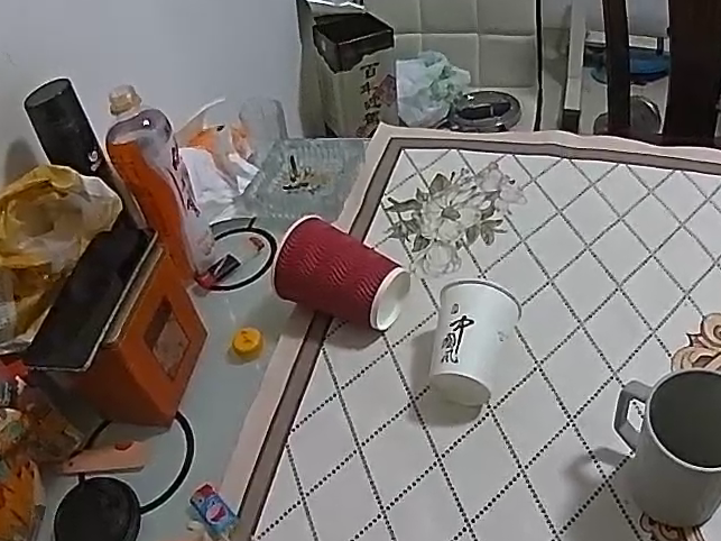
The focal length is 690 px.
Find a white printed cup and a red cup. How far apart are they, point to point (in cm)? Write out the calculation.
White printed cup: at (474, 326), depth ~ 57.3 cm
Red cup: at (325, 269), depth ~ 62.1 cm
Difference in the image plane ~ 14.5 cm
Depth difference = 62.1 - 57.3 = 4.8 cm
Distance = sqrt(difference in the image plane**2 + depth difference**2) = sqrt(14.5**2 + 4.8**2) = 15.3 cm
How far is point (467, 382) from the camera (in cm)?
56.3
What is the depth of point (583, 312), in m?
0.65
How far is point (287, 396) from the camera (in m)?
0.62
